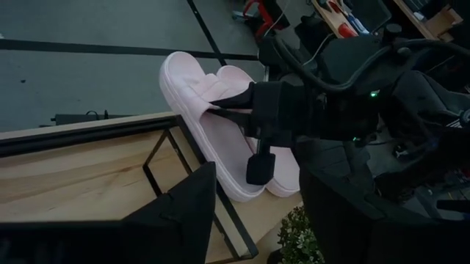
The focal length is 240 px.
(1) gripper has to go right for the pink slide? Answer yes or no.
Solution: No.
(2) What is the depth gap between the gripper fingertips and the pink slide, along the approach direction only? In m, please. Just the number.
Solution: 0.222
